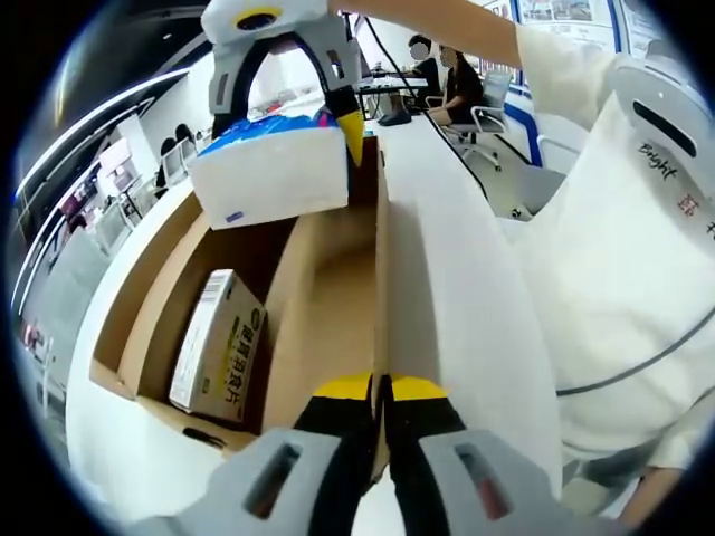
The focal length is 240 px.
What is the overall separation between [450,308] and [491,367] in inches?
2.48

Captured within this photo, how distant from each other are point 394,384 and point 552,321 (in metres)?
0.167

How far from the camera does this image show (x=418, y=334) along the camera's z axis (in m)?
0.185

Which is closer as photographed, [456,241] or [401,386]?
[401,386]

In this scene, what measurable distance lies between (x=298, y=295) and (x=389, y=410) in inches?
6.62

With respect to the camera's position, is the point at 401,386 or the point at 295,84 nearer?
the point at 401,386

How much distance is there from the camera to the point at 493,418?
12.9cm

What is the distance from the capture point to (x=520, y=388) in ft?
0.452

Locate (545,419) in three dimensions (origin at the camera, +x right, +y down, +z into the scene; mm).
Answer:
(131, 113, 115)

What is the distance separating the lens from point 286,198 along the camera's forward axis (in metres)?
0.127

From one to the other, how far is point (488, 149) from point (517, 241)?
2178mm

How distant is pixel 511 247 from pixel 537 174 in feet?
3.237

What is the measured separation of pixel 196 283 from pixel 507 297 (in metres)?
0.271

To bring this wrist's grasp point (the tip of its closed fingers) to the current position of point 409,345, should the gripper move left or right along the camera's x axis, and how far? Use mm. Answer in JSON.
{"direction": "right", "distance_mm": 31}

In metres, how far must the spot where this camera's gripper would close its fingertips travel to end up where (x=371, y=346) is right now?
0.056

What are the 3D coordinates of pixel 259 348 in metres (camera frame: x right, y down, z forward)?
(-0.104, 0.072, 0.190)

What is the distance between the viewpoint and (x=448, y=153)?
0.396 m

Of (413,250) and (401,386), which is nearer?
(401,386)

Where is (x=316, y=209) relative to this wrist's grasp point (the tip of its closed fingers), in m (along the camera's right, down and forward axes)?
(-0.031, -0.087, 0.011)

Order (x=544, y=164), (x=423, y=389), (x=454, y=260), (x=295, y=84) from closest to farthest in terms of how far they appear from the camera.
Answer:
(x=423, y=389)
(x=454, y=260)
(x=544, y=164)
(x=295, y=84)

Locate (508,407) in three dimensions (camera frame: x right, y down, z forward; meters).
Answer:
(0.100, 0.101, 0.131)

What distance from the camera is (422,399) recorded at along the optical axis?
0.079 metres

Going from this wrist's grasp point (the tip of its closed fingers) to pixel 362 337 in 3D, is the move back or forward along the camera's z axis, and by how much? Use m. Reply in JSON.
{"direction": "forward", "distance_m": 0.061}

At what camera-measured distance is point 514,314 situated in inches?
7.04

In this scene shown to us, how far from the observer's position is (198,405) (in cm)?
10.5

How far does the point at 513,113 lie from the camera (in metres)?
1.571

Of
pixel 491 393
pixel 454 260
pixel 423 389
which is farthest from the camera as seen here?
pixel 454 260
